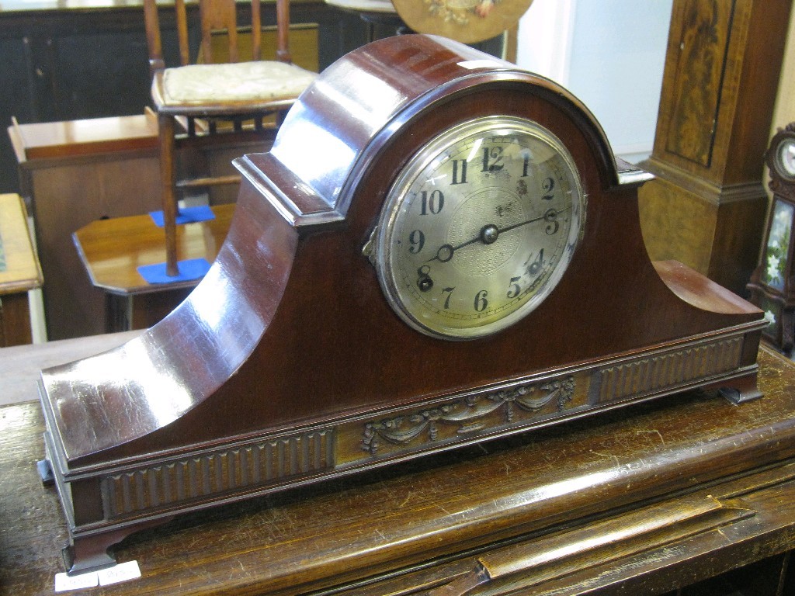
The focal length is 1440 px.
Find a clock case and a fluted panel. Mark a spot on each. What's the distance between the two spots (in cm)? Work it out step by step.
Clock case: at (335, 330), depth ≈ 92.3 cm
Fluted panel: at (216, 473), depth ≈ 92.2 cm
Gap in the image plane ≈ 11.9 cm
Depth gap = 92.3 − 92.2 = 0.1 cm
Total distance = √(gap in the image plane² + depth gap²) = √(11.9² + 0.1²) = 11.9 cm
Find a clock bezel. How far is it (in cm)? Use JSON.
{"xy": [407, 183], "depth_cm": 89.7}
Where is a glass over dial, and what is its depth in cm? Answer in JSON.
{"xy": [478, 228], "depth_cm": 94.0}
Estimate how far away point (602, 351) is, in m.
1.032
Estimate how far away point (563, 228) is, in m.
0.971
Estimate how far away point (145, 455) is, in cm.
89.2
